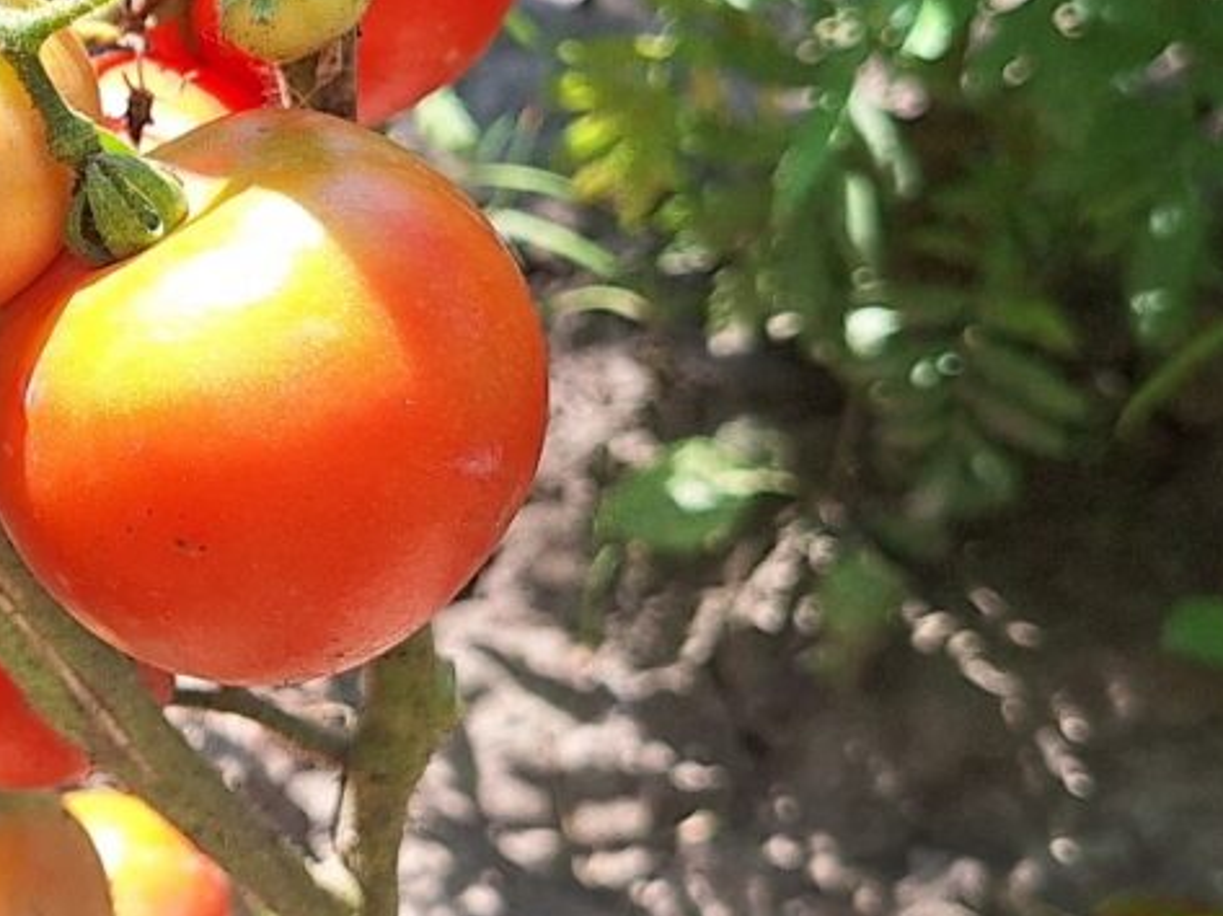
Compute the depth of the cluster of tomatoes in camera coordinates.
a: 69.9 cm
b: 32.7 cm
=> b
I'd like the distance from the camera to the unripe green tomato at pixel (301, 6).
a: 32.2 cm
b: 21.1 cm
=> a
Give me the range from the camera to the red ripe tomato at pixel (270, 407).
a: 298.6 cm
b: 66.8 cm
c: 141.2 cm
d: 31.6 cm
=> d
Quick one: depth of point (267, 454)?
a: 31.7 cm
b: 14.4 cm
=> a
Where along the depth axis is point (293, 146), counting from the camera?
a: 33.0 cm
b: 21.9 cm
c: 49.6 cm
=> a
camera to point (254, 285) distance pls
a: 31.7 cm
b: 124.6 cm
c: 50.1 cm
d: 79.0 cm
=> a
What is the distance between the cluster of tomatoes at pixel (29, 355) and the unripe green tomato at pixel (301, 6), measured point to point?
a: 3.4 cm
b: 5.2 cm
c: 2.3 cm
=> b
